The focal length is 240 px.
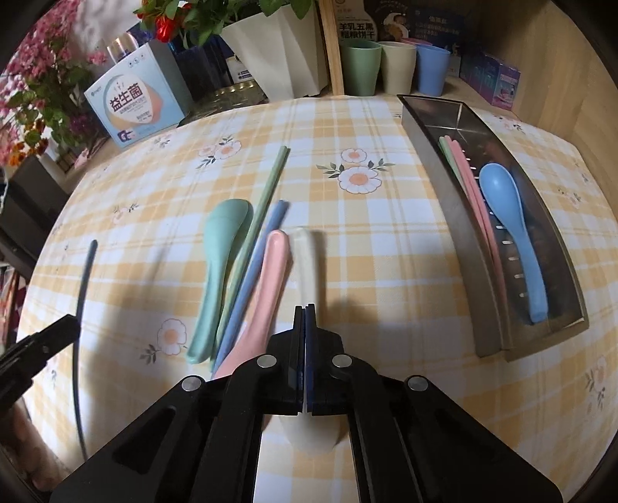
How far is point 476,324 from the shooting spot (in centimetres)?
12.0

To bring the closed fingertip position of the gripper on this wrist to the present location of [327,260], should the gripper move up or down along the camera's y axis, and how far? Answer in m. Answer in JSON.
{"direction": "up", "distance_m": 0.034}

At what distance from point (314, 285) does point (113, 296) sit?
0.207 metres

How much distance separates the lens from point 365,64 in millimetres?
280

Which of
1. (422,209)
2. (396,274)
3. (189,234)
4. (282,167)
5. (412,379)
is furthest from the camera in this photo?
(282,167)

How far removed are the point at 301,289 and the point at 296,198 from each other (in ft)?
0.283

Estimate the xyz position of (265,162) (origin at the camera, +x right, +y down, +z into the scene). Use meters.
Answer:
(-0.043, -0.102, 0.241)

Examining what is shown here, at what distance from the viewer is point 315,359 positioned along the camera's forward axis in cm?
8.2

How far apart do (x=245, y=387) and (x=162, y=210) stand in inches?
9.55

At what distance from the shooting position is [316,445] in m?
0.106

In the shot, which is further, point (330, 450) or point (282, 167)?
point (282, 167)

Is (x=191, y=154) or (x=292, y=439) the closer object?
(x=292, y=439)

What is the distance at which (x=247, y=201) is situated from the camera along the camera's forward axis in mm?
208

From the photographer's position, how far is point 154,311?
0.170 m

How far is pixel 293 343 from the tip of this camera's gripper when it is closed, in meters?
0.039

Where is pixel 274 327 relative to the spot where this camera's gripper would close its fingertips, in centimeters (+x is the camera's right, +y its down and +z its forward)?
(-2.1, 0.9, 2.1)

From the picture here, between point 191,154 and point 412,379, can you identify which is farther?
point 191,154

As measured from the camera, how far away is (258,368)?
74 millimetres

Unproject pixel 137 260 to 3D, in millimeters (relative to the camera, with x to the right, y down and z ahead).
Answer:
(-174, 3, 204)

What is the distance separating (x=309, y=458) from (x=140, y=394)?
0.452ft

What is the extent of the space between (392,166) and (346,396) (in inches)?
8.17

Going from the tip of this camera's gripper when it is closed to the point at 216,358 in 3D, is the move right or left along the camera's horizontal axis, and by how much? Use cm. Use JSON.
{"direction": "left", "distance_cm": 6.0}

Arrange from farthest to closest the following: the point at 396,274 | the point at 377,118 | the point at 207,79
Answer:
the point at 207,79
the point at 377,118
the point at 396,274

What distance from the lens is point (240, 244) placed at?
0.188 m

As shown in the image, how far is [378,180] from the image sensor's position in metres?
0.202

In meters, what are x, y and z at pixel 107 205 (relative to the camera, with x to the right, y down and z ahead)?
(-0.318, -0.083, 0.282)

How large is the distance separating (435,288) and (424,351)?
0.044 metres
